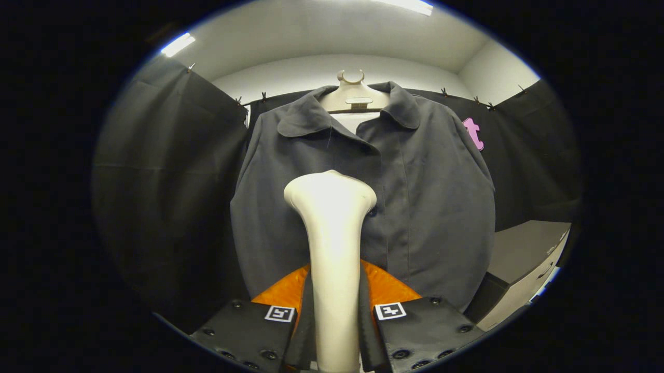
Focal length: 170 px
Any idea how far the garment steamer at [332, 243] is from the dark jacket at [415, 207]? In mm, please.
~157 millimetres.
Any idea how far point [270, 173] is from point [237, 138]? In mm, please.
~931 millimetres.
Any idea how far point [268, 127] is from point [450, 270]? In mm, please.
~404 millimetres.
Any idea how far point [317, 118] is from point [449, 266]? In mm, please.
~334 millimetres.
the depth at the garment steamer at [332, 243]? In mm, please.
~118 millimetres.
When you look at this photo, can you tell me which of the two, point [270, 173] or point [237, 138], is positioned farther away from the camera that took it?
Point [237, 138].
